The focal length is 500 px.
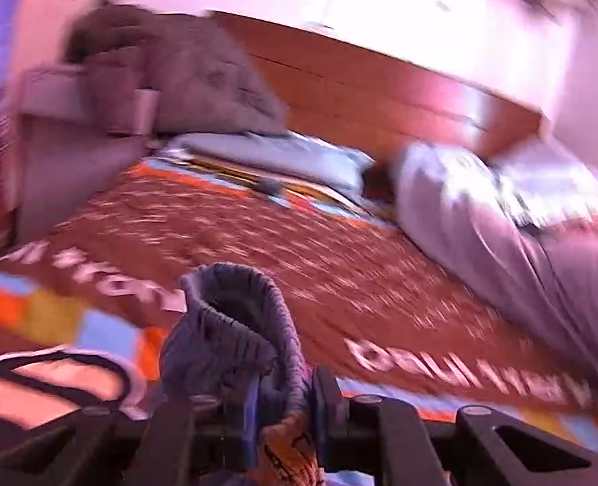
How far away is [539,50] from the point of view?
1887 mm

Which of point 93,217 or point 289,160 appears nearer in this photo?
point 93,217

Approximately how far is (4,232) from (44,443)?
4.521ft

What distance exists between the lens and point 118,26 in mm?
1411

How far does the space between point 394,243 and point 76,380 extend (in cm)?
92.4

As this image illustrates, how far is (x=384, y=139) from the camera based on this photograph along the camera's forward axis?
183.2cm

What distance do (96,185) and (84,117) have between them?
21.0 cm

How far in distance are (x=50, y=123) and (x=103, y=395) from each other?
1.236 metres

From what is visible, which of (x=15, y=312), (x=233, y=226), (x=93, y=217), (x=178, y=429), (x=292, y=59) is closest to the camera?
(x=178, y=429)

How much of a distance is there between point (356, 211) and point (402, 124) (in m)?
0.588

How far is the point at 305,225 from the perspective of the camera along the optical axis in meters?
1.124

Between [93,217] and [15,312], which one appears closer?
[15,312]

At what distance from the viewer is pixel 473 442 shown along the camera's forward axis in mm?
84

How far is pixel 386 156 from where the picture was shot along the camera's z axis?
1.835 metres

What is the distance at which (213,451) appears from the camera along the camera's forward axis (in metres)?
0.093

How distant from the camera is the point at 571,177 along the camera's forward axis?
1.374 meters

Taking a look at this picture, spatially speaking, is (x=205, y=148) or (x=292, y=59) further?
(x=292, y=59)

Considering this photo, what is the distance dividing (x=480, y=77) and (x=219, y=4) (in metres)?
1.100

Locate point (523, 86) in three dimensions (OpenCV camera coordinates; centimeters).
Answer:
(96.9, -68.1, 193.2)

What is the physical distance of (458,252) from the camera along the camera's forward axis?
3.496 ft

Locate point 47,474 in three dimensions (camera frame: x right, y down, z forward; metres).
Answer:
(-0.039, 0.036, 0.065)

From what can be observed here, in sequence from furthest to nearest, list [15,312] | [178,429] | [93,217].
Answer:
[93,217] > [15,312] > [178,429]

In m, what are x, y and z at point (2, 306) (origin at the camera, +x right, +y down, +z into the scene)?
(-0.281, 0.059, 0.411)
